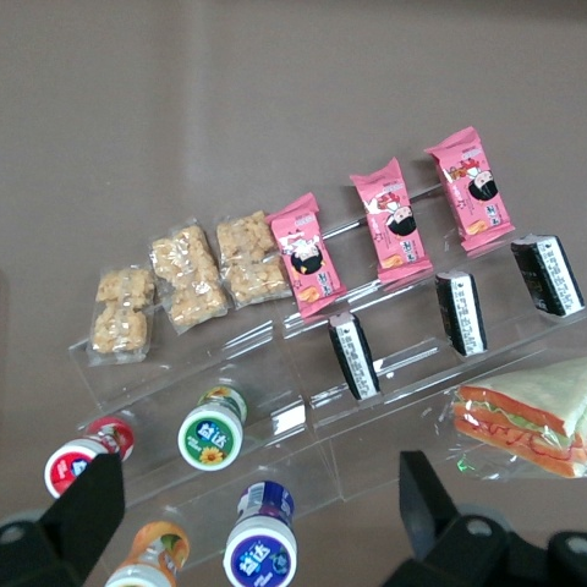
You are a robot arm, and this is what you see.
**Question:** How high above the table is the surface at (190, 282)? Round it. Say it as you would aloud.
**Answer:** four centimetres

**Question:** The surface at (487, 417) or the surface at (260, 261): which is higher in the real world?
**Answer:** the surface at (487, 417)

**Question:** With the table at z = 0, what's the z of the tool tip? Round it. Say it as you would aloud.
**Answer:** forty-two centimetres

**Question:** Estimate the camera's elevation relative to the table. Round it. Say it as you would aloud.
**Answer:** fifty-seven centimetres

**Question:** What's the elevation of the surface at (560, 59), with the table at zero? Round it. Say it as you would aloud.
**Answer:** zero centimetres

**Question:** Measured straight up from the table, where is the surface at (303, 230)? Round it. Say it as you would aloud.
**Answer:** seven centimetres

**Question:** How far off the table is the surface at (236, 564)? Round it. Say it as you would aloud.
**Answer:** twenty-three centimetres

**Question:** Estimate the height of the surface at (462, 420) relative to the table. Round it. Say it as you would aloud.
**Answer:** sixteen centimetres

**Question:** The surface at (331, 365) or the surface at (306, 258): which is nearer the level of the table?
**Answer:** the surface at (331, 365)

